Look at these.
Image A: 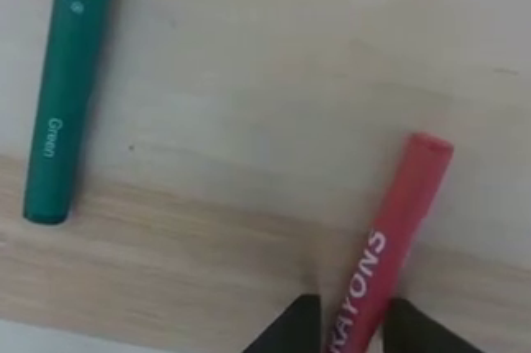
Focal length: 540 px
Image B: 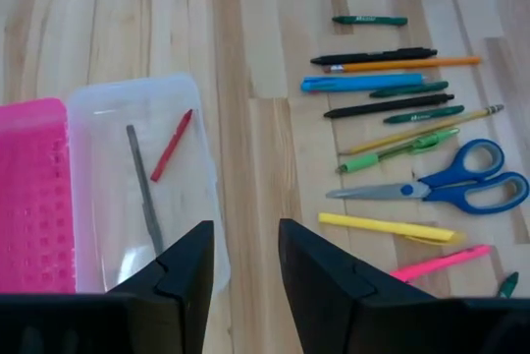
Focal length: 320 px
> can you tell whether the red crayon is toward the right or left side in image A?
right
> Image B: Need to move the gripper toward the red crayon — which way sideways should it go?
left
